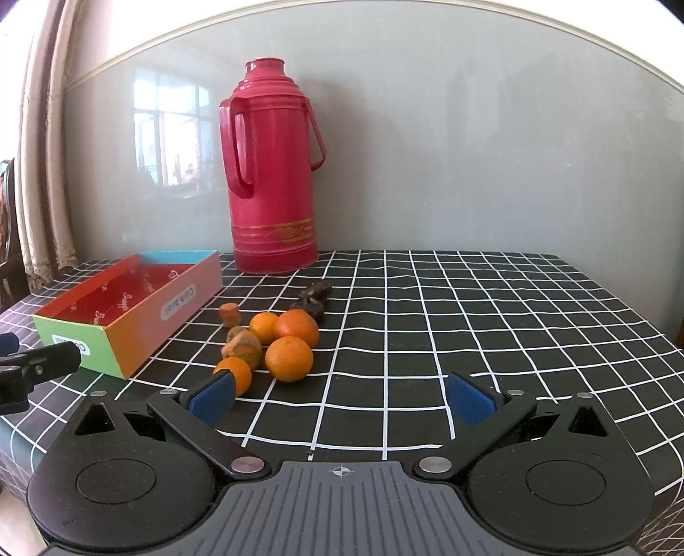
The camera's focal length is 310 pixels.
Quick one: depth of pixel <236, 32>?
About 470 mm from the camera.
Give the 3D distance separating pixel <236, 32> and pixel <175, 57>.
157 mm
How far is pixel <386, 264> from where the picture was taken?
Roughly 517 mm.
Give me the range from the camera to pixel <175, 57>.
Estimated at 496 mm.
